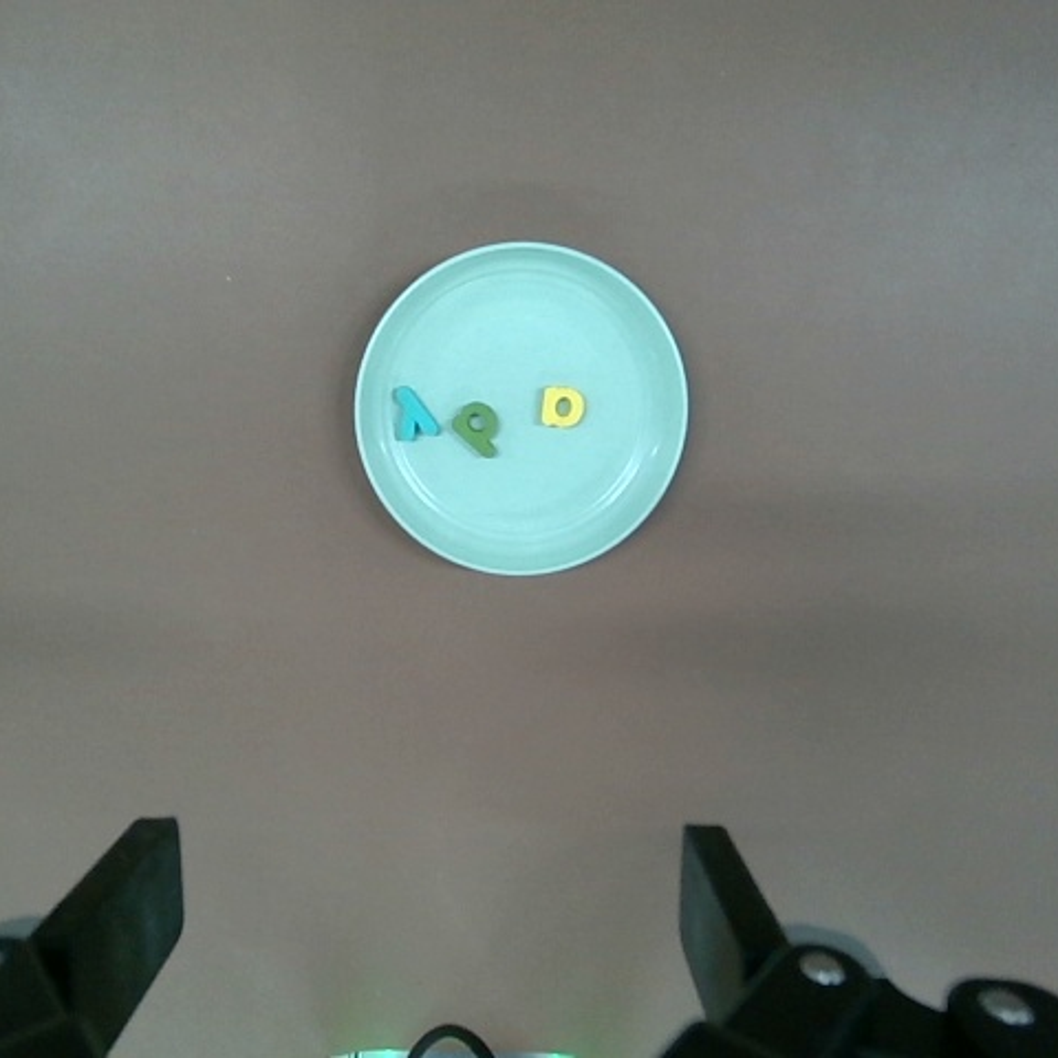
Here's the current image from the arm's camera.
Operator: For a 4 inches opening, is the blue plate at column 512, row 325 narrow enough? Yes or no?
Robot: No.
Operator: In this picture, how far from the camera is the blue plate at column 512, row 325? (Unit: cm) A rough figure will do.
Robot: 51 centimeters.
